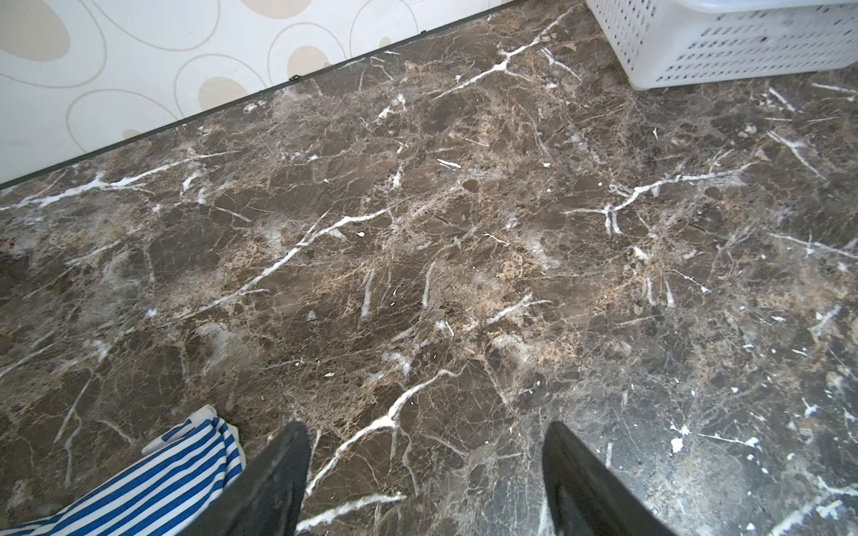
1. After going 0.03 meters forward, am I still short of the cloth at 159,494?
yes
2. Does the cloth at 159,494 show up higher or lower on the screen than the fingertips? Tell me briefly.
The cloth at 159,494 is lower in the photo.
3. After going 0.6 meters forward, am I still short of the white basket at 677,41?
no
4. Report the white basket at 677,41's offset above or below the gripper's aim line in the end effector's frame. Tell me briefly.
You'd move 5.6 inches up.
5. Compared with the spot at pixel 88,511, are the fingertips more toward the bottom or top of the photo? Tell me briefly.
The fingertips are closer to the top edge than the spot at pixel 88,511.
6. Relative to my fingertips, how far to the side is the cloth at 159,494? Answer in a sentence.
The side-to-side move that centers the gripper on the cloth at 159,494 is 6.7 inches to the left.
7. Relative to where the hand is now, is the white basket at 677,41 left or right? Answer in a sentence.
To reach the white basket at 677,41, the hand has to go right.
